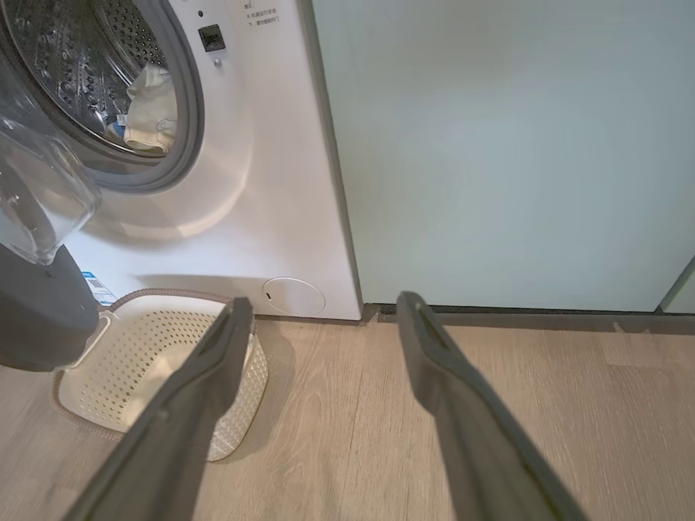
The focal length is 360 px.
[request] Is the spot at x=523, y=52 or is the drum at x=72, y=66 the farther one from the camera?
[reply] The drum at x=72, y=66 is farther.
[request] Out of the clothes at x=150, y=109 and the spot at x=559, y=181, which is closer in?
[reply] I'd say the spot at x=559, y=181.
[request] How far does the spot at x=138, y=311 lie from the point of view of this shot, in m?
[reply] 0.589m, roughly.
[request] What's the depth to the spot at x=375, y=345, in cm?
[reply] Somewhere near 60.6cm.
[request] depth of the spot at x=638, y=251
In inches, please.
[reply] It's about 16.8in away.
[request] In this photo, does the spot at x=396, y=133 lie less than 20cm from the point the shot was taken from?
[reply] no
